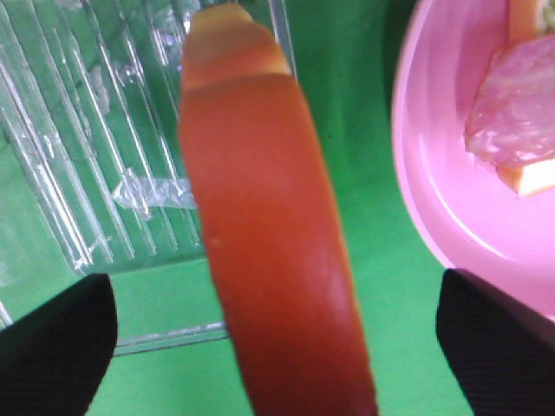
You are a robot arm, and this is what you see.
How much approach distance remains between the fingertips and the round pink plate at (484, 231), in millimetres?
Around 75 millimetres to go.
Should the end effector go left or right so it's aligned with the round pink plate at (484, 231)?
Right, I think.
